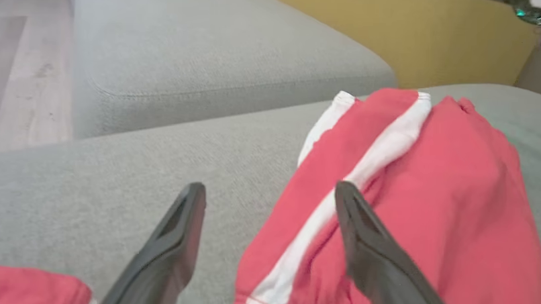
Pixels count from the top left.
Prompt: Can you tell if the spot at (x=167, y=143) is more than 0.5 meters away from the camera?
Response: No

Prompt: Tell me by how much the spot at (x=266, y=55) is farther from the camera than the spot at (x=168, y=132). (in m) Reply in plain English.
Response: Behind the spot at (x=168, y=132), at a greater camera distance, sits the spot at (x=266, y=55), by 0.241 meters.

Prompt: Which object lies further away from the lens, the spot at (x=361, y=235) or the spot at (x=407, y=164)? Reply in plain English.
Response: Between the spot at (x=361, y=235) and the spot at (x=407, y=164), the greater distance from the camera belongs to the spot at (x=407, y=164).

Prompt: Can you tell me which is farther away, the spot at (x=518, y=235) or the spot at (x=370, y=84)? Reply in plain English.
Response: When the spot at (x=518, y=235) and the spot at (x=370, y=84) are compared by camera distance, the farther is the spot at (x=370, y=84).

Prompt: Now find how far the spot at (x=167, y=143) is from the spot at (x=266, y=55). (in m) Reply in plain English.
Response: The spot at (x=167, y=143) lies at a distance from the spot at (x=266, y=55) of about 0.311 meters.

